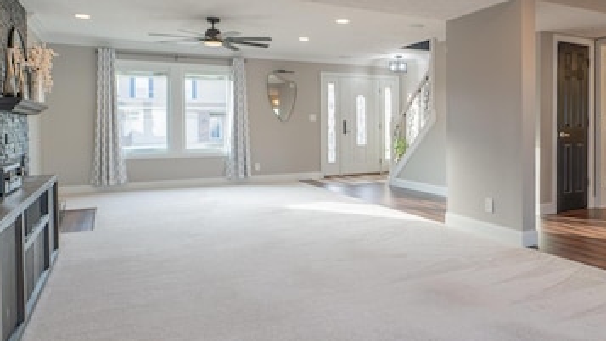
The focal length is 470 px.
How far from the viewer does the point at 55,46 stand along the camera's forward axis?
7997 mm

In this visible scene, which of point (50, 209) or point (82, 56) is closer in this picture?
point (50, 209)

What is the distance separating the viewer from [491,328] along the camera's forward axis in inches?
97.5

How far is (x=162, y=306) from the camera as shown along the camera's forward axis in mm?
3137

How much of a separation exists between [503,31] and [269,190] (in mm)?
4884

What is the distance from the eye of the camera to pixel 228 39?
20.3ft

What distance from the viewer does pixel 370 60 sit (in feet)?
31.1

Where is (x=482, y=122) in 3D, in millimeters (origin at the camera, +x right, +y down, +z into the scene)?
(1744, -457, 4316)

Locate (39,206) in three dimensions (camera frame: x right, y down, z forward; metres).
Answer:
(-1.81, 0.23, 3.72)

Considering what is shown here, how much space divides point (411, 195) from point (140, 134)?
4.86 meters

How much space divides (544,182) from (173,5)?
4823mm

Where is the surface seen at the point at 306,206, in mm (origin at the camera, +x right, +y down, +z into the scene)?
(86, 455, 6380)

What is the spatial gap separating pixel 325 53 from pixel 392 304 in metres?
6.69

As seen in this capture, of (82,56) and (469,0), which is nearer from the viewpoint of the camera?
(469,0)

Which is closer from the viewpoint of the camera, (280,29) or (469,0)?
(469,0)

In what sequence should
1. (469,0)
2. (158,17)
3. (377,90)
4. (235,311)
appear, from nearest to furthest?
(235,311), (469,0), (158,17), (377,90)

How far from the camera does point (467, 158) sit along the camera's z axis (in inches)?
179

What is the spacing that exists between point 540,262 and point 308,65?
682 centimetres

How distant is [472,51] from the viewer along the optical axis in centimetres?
440

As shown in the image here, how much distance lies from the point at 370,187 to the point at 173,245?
4.12 metres

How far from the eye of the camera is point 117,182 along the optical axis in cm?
842

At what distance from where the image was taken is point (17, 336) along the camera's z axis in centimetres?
273

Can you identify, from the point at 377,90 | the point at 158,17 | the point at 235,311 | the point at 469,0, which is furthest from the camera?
the point at 377,90
